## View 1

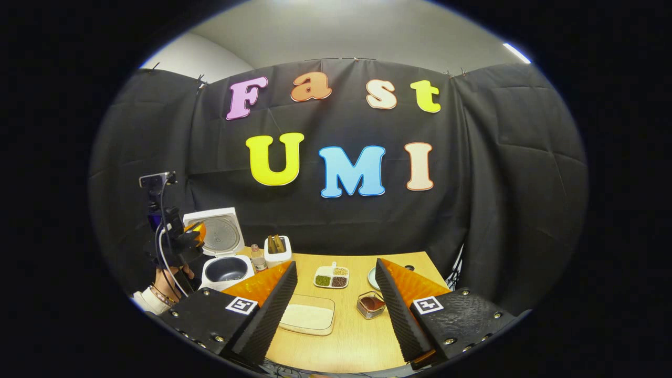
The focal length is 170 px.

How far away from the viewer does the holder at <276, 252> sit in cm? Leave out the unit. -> 68.6
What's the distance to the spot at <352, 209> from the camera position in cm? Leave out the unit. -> 93.1
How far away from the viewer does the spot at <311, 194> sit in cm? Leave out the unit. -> 90.8
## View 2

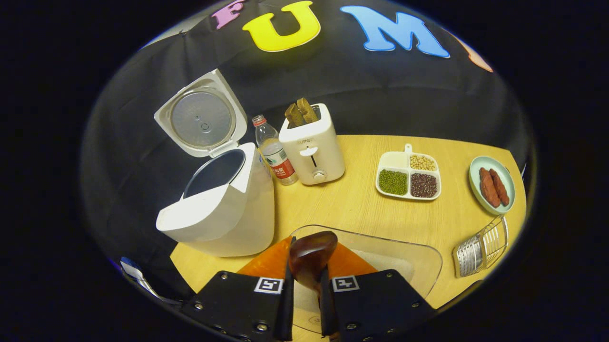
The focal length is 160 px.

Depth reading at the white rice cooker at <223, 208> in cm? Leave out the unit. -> 17.4
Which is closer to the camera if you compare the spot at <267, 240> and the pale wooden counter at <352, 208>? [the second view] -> spot at <267, 240>
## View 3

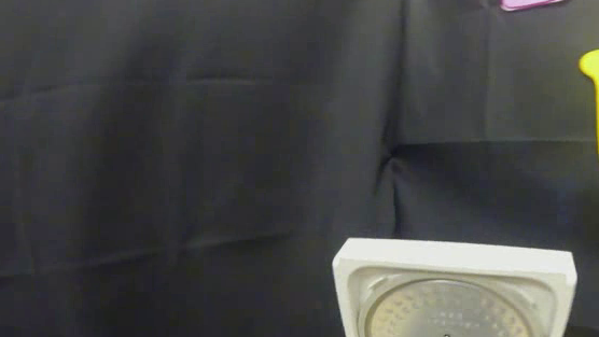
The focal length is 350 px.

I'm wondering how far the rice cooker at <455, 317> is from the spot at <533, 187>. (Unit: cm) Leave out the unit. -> 41.7
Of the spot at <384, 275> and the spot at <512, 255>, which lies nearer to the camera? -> spot at <512, 255>
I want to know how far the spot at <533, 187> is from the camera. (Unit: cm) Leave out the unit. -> 54.9
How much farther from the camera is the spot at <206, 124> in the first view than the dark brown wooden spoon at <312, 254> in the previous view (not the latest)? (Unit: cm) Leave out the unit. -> 65.8
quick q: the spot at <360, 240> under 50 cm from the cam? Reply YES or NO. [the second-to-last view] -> YES
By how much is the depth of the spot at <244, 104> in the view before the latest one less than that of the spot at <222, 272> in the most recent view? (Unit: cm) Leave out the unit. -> 37.3
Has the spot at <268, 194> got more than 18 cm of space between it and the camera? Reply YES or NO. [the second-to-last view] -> YES
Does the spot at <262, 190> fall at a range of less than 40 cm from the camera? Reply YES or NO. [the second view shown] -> YES
